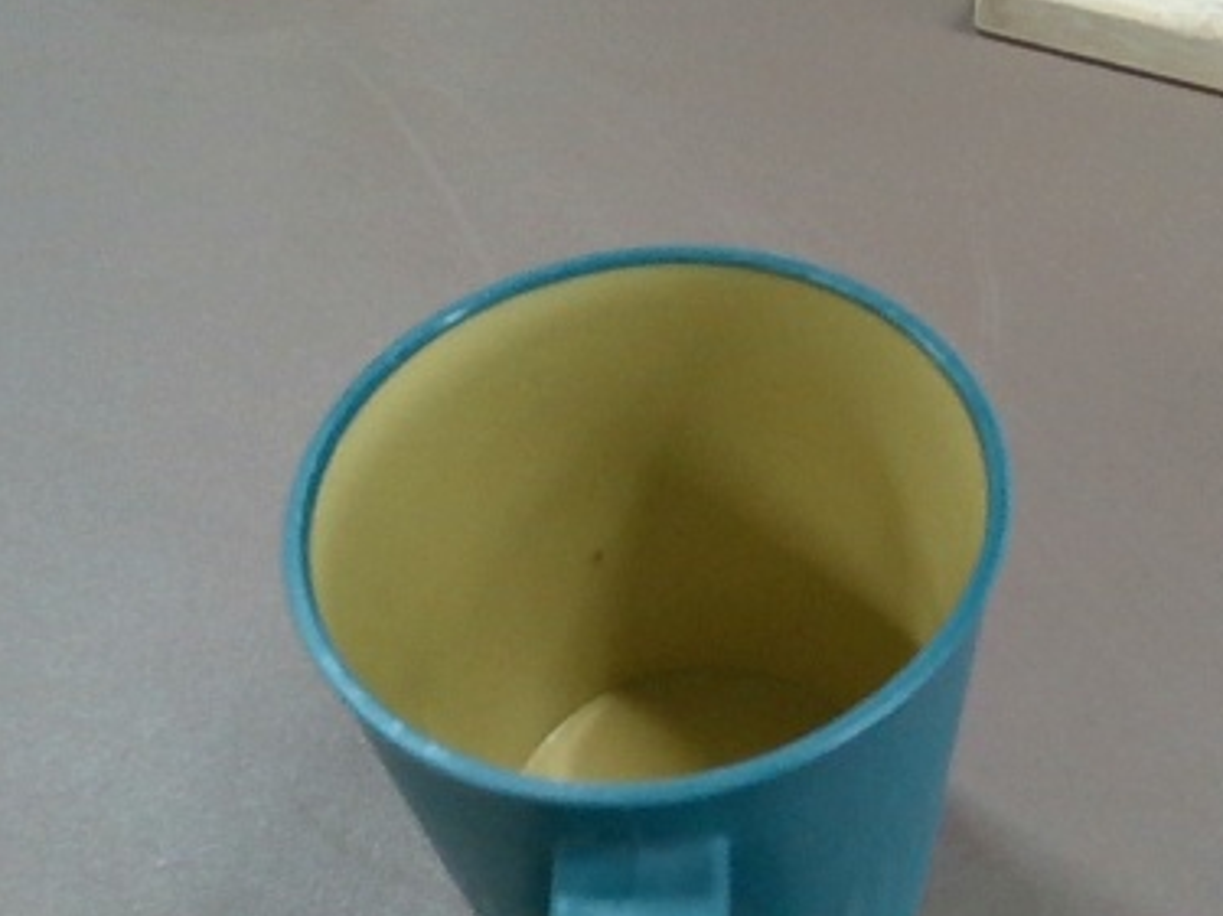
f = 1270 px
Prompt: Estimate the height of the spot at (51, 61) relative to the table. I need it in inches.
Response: 0.0 inches.

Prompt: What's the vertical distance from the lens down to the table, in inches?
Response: 7.9 inches.

